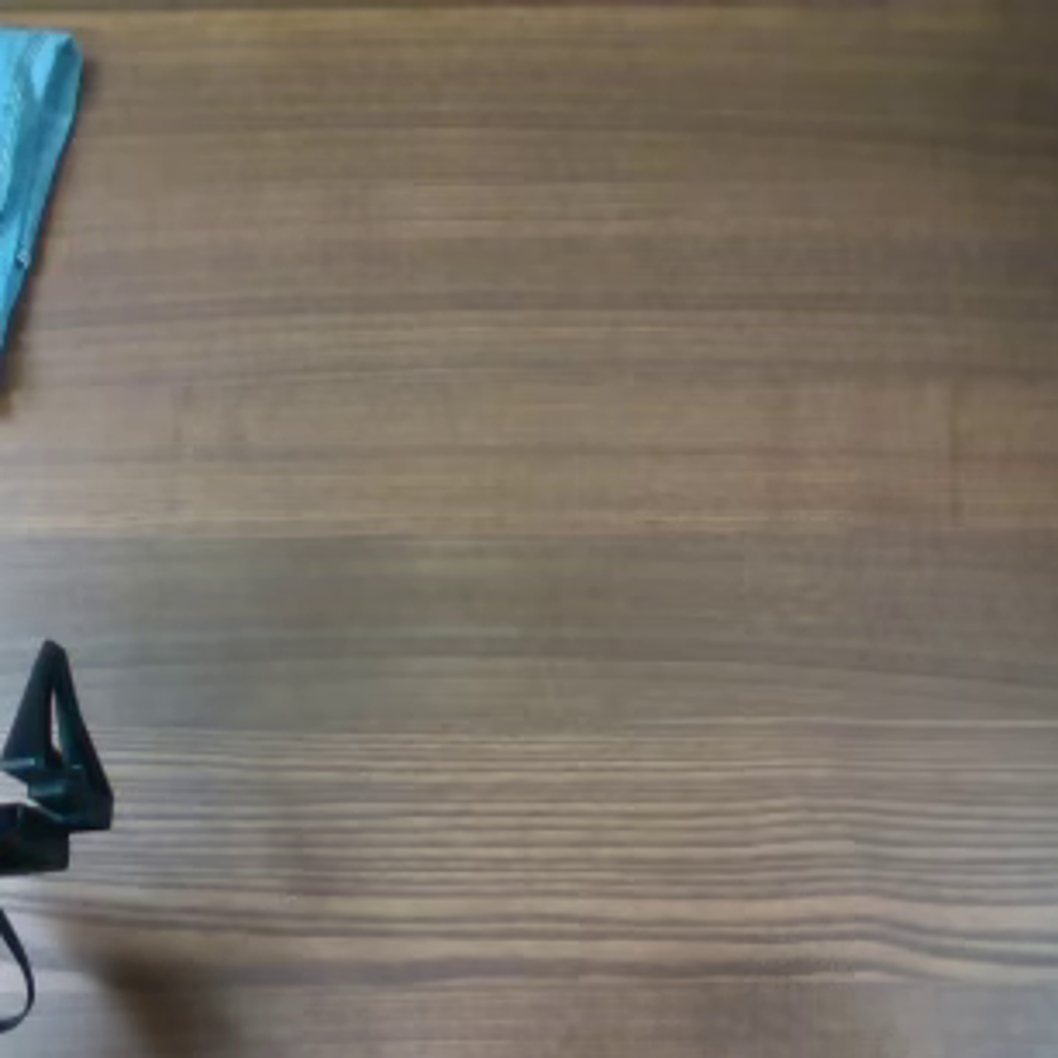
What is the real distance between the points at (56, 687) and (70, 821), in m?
0.063
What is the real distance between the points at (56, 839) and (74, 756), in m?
0.039
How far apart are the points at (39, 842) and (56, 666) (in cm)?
8.3
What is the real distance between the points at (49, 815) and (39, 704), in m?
0.054
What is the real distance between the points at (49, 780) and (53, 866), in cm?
5.2
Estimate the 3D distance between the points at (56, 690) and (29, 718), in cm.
3.9
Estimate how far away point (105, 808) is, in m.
0.726
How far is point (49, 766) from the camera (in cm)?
68.2
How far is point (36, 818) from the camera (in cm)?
72.4
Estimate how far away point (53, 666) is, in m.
0.731
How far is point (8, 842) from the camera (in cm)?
68.8
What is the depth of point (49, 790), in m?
0.697
